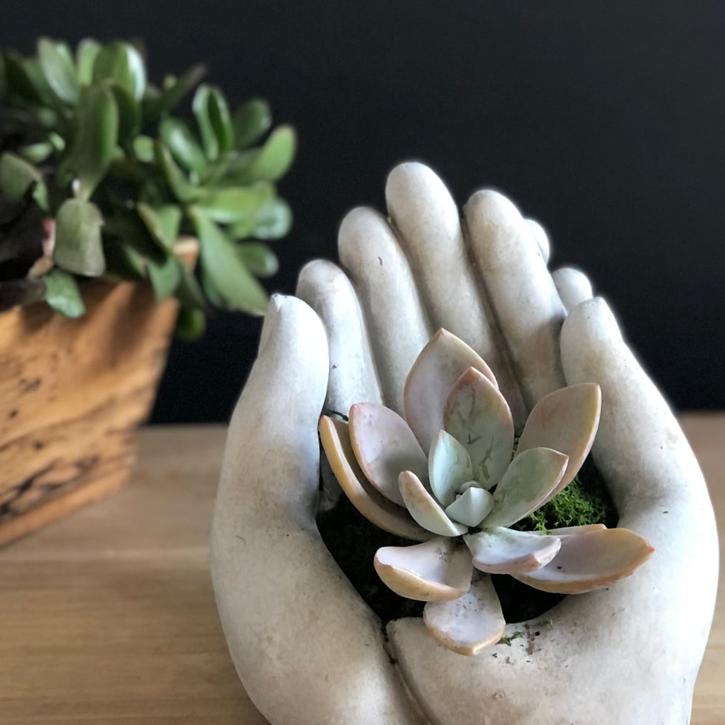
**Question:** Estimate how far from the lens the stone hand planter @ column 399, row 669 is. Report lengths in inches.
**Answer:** 15.6 inches.

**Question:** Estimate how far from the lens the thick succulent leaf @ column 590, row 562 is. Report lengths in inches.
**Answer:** 15.0 inches.

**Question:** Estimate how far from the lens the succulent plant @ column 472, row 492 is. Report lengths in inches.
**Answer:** 15.2 inches.

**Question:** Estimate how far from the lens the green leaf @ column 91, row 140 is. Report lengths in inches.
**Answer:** 20.2 inches.

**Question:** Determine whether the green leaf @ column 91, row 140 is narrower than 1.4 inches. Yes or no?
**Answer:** Yes.

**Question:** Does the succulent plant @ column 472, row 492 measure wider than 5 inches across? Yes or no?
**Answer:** No.

